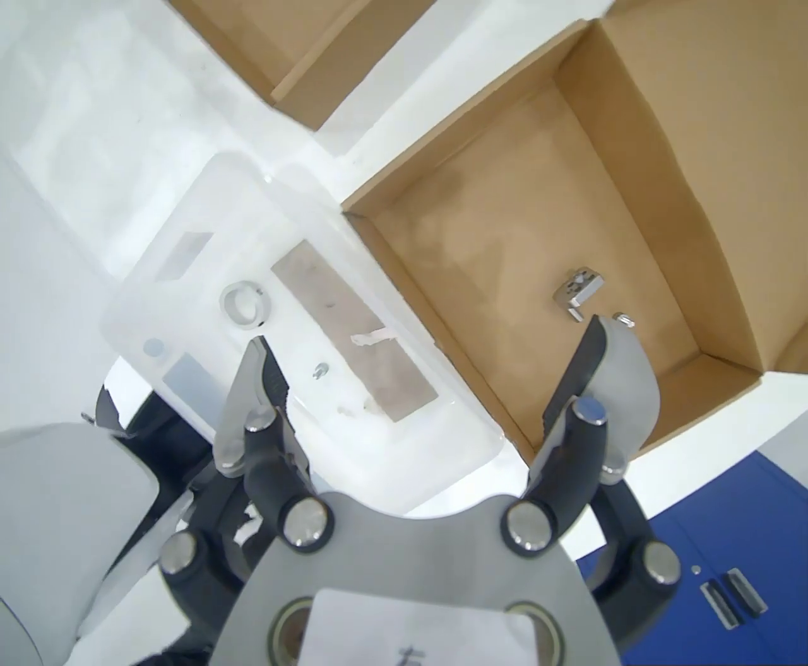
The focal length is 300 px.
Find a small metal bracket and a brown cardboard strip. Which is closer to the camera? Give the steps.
Small metal bracket: pixel (579, 291), depth ≈ 26.8 cm
Brown cardboard strip: pixel (351, 328), depth ≈ 31.7 cm
Compare the depths: 26.8 < 31.7
Closer to the camera: small metal bracket
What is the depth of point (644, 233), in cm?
27.1
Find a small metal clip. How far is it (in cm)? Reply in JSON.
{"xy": [320, 371], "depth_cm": 33.2}
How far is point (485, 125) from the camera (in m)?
0.253
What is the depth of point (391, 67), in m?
0.255
